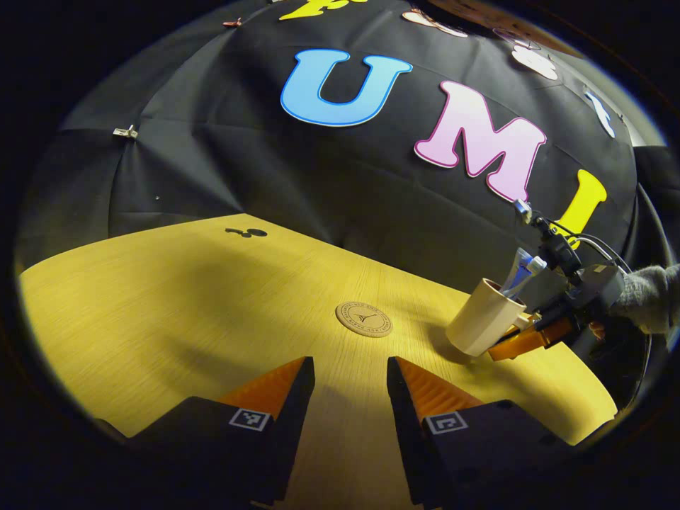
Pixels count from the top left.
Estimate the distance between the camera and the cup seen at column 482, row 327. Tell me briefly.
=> Close to 0.249m.
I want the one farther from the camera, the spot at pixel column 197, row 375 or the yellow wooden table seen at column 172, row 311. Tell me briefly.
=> It's the yellow wooden table seen at column 172, row 311.
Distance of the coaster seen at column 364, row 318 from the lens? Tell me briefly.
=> That's 0.335m.
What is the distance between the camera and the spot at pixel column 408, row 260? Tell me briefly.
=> 0.654m.
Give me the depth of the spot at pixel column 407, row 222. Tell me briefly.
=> It's 0.598m away.
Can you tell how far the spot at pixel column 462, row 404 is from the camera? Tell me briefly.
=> Roughly 0.075m.
